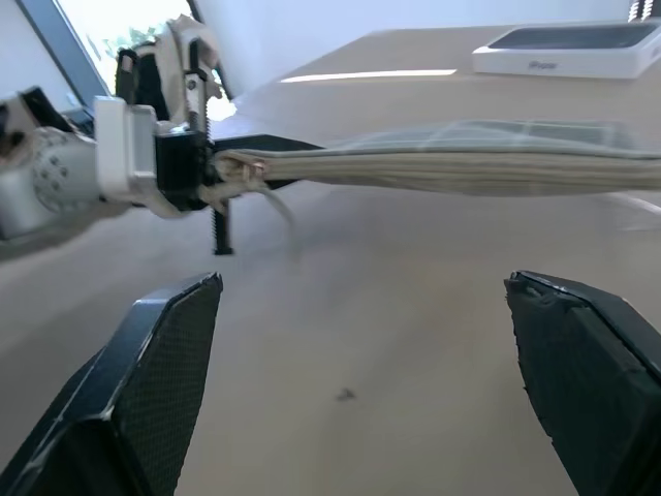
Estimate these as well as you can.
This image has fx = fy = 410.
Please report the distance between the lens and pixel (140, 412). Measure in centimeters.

Pixel (140, 412) sits about 6.2 centimeters away.

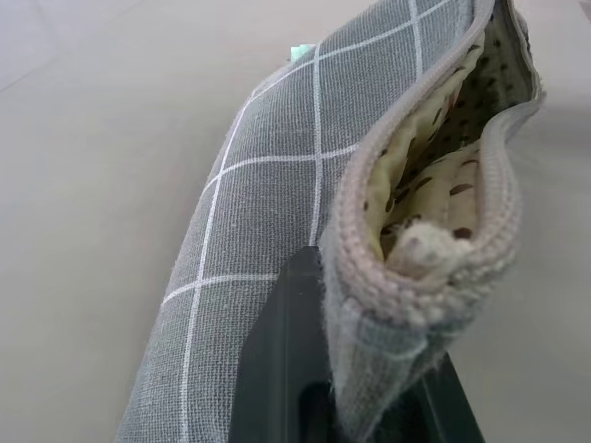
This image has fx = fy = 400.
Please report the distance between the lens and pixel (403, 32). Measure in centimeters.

Pixel (403, 32) sits about 12.3 centimeters away.

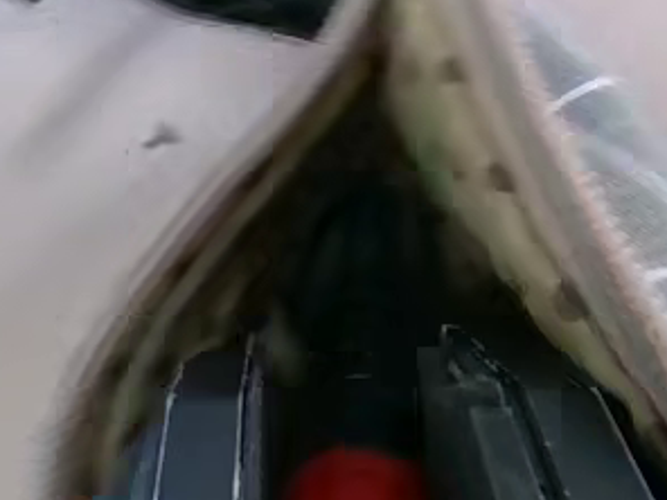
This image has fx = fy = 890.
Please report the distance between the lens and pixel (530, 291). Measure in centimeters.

Pixel (530, 291) sits about 8.7 centimeters away.

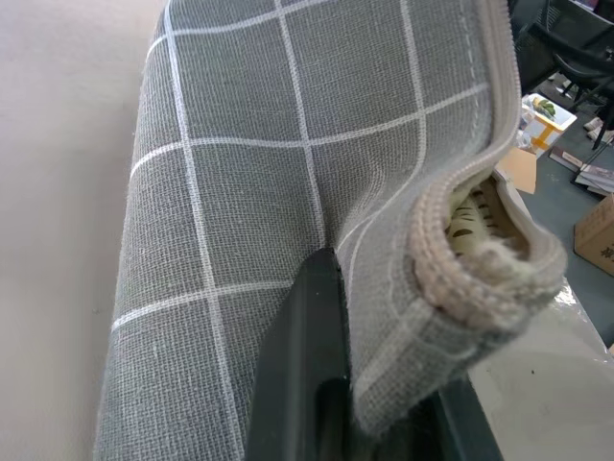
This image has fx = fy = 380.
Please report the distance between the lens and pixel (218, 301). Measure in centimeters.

Pixel (218, 301) sits about 8.1 centimeters away.

